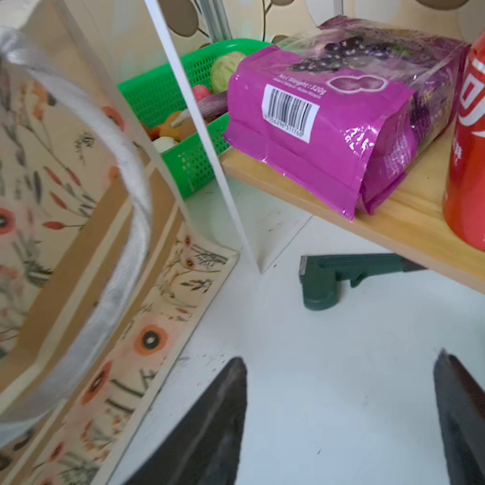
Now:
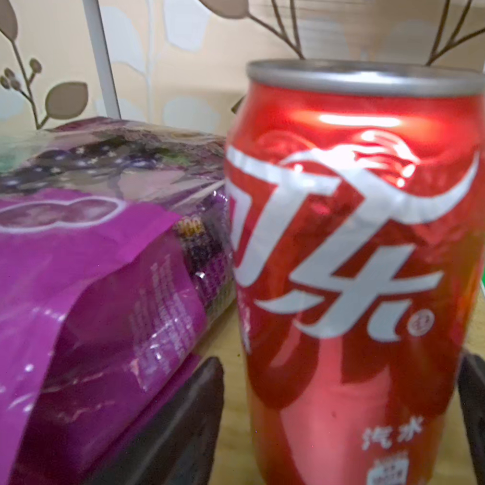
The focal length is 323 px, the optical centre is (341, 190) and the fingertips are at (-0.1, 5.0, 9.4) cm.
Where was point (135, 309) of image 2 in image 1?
[390, 137]
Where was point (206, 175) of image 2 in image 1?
[421, 64]
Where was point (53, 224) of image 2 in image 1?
[359, 89]
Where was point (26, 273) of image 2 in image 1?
[358, 111]
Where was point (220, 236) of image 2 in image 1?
[429, 104]
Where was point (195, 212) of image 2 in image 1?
[421, 89]
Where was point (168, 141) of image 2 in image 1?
[392, 38]
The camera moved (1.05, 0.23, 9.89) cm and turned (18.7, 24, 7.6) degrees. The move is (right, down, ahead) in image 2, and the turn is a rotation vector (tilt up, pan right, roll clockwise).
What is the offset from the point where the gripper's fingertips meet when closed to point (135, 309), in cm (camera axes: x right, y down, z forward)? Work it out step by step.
In image 1: (390, 137)
Lens distortion: small
Corrected for the turn = (390, 137) rotated by (-18.7, -24, -7.6) degrees = (251, 248)
Shift in x = 251 - 135 = 116 px
Pixels from centre = 251 - 341 = -90 px
Depth = (focal length · move right - pixels from centre · move ahead) / shift = (323 · 1.05 - (-90) · 9.89) / 116 = (339.15 - (-890.1)) / 116 = 1229.25 / 116 = 10.6 cm
Right of the camera ≈ -6.8 cm
Down from the camera ≈ 3.7 cm
Offset = (right, down, depth) - fingertips = (-6.8, 3.7, 10.6) - (-0.1, 5.0, 9.4) = (-6.7, -1.3, 1.2) cm
If I closed now, would that point be between the fingertips? no
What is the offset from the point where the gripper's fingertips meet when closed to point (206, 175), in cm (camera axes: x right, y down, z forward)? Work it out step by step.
In image 1: (421, 64)
Lens distortion: small
Corrected for the turn = (421, 64) rotated by (-18.7, -24, -7.6) degrees = (273, 177)
Shift in x = 273 - 206 = 67 px
Pixels from centre = 273 - 341 = -68 px
Depth = (focal length · move right - pixels from centre · move ahead) / shift = (323 · 1.05 - (-68) · 9.89) / 67 = (339.15 - (-672.52)) / 67 = 1011.67 / 67 = 15.1 cm
Right of the camera = (x - centre x) · depth / focal length = (206 - 341) · 15.1 / 323 = -6.3 cm
Down from the camera = (y - centre y) · depth / focal length = (175 - 190) · 15.1 / 323 = -0.7 cm
Offset = (right, down, depth) - fingertips = (-6.3, -0.7, 15.1) - (-0.1, 5.0, 9.4) = (-6.2, -5.7, 5.7) cm
If I closed now, would that point be between the fingertips? no
